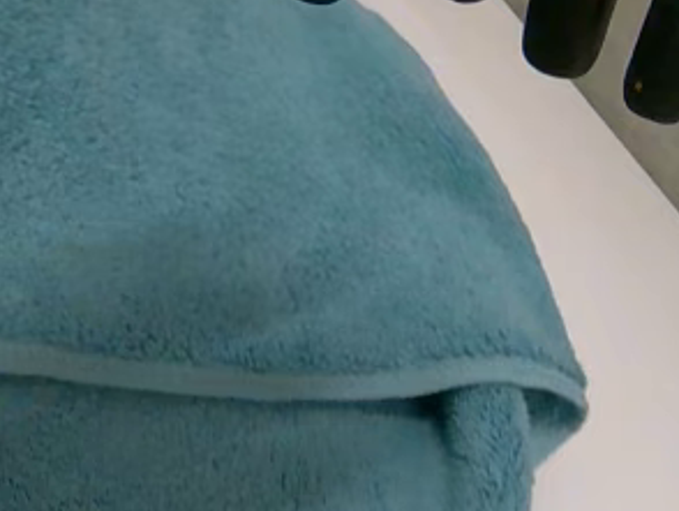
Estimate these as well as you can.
(1) Please report the distance between the lens and pixel [569, 472]. In cm, please.
Solution: 33.7 cm
(2) i need the depth for pixel [578, 132]
In cm, please.
Solution: 62.2 cm
(3) Tell me the distance from the viewpoint to pixel [654, 465]. In cm, please.
Solution: 38.3 cm
(4) Pixel [659, 378] is how far from the camera? In cm, please.
Solution: 44.8 cm
(5) From where this photo was taken, how far away is pixel [599, 378]? In cm, please.
Solution: 40.4 cm
